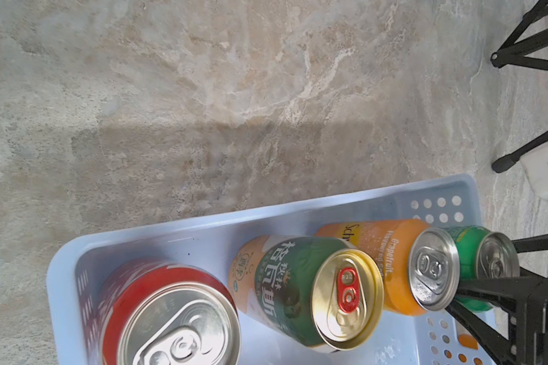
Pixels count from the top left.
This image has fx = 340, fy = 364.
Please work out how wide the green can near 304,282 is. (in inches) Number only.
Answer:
2.3
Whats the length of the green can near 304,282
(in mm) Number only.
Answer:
110
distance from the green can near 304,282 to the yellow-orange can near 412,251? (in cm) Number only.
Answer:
8.0
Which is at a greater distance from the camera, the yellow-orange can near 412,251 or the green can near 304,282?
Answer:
yellow-orange can
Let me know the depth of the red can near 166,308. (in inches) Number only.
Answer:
5.7
